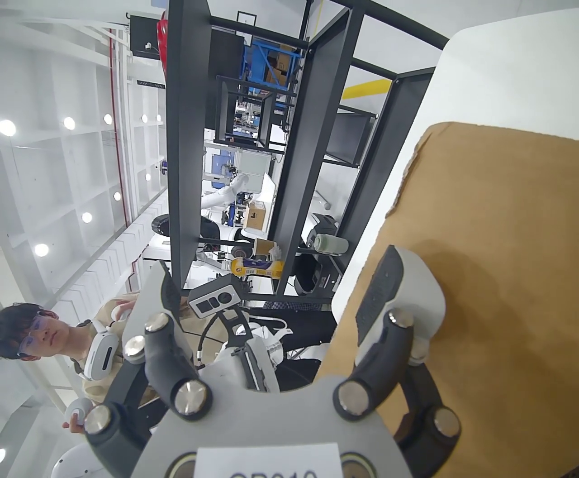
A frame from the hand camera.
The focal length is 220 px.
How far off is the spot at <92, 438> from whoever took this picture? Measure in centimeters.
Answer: 5.3cm.
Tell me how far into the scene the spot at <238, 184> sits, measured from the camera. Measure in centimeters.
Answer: 148.7cm.
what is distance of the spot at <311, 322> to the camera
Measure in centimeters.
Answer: 95.2cm.
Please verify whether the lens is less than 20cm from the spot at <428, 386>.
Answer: Yes.
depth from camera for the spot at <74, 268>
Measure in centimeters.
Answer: 379.6cm.
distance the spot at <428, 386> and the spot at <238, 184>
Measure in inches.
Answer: 59.8in.
